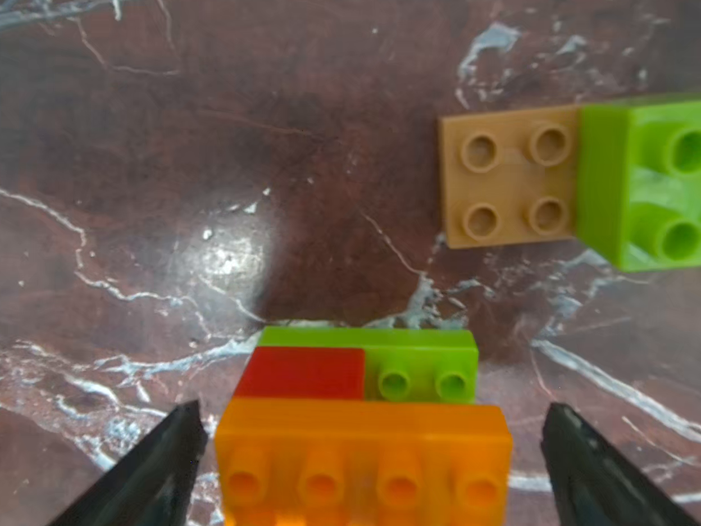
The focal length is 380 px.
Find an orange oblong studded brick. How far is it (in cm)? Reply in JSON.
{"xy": [369, 476], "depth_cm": 8.1}
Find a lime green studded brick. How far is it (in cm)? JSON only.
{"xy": [683, 169], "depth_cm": 7.1}
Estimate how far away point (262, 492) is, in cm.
7.9
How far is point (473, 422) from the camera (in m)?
0.083
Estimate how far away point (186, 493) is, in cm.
8.9
